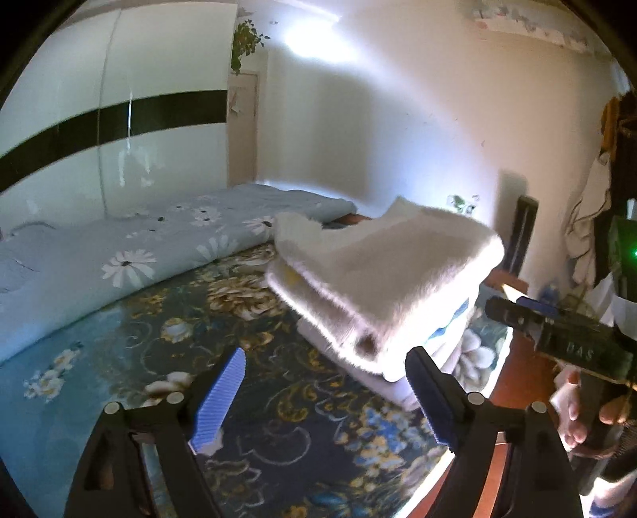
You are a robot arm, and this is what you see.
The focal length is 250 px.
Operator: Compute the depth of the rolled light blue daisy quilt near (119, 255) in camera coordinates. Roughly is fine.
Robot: Approximately 58 centimeters.
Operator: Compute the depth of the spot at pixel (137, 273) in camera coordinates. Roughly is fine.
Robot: Approximately 51 centimeters.
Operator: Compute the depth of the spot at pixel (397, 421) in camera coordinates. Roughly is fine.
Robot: Approximately 29 centimeters.
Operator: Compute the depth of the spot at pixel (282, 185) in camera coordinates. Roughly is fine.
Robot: Approximately 314 centimeters.
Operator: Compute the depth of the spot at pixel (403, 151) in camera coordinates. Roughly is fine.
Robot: Approximately 175 centimeters.
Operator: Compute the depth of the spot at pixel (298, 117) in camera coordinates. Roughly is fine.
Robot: Approximately 248 centimeters.
